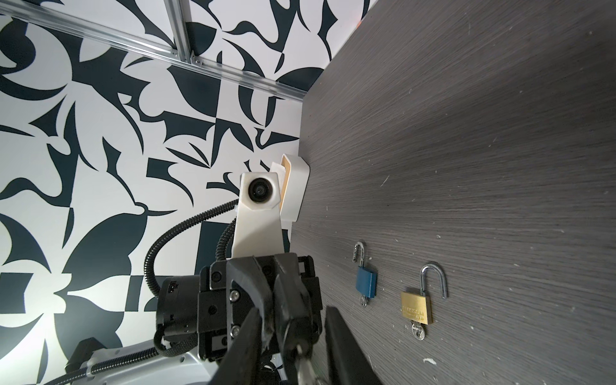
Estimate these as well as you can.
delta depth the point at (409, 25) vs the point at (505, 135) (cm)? around 13.0 centimetres
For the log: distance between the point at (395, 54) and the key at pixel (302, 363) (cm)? around 41.8 centimetres
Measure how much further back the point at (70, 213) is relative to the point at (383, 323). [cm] around 28.6 centimetres
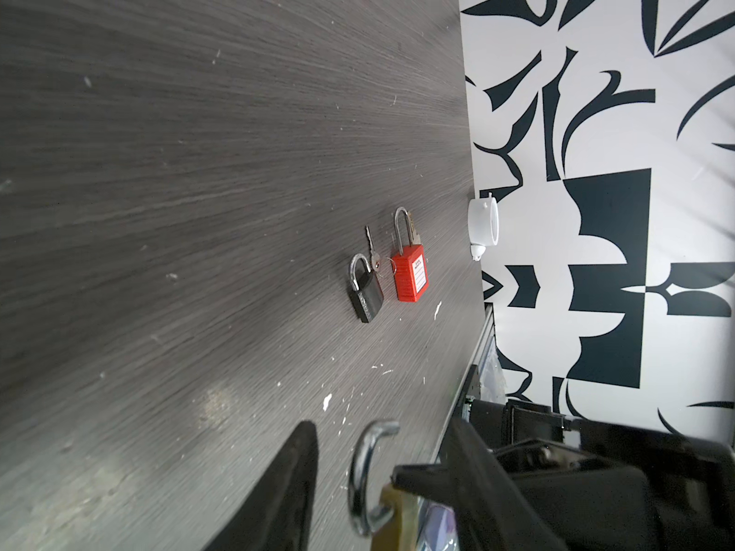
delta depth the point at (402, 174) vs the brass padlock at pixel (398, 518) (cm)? around 21.9 centimetres
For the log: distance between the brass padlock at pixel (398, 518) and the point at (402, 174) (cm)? around 28.5 centimetres
